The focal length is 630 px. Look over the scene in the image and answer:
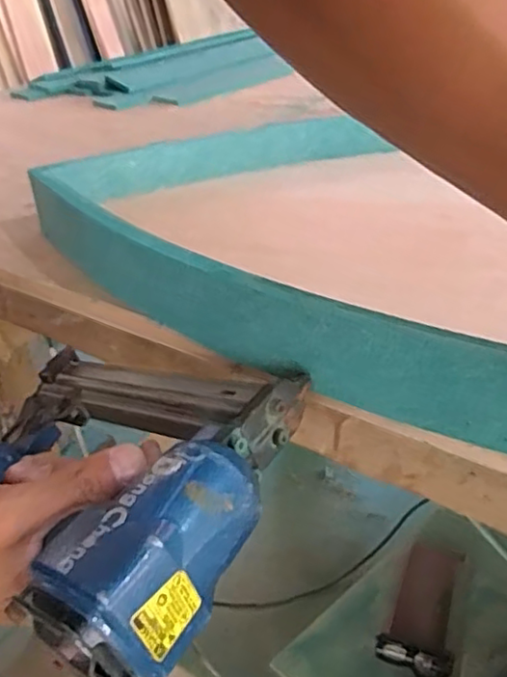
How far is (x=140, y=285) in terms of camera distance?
0.40 metres

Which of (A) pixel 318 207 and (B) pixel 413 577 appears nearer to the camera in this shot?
(A) pixel 318 207

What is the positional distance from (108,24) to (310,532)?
67.10 inches

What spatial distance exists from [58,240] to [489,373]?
0.34 m

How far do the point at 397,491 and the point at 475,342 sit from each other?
1.10 metres

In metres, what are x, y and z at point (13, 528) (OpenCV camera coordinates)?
(-0.104, 0.083, 0.262)

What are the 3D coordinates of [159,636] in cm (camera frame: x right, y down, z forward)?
(-3.5, 11.3, 22.5)

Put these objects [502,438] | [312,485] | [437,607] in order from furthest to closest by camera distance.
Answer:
[312,485], [437,607], [502,438]

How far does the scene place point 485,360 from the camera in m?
0.27

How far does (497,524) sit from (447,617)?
0.55 metres

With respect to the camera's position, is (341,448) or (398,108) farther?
(341,448)

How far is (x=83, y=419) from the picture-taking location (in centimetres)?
39.7

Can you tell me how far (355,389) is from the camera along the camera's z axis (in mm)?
315

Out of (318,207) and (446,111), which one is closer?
(446,111)

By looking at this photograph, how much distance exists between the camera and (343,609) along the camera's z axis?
92.2 centimetres

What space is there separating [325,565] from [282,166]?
2.733 feet

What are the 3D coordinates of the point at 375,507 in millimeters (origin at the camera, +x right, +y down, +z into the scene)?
(257, 361, 1293)

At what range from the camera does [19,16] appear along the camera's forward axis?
1.83 metres

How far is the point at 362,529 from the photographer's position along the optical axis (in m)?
1.24

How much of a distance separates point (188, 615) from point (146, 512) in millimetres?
44

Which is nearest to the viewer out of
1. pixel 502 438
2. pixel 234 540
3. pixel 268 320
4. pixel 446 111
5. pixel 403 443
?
pixel 446 111

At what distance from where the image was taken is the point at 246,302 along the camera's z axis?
13.12 inches

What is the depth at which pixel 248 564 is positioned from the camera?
1.16m
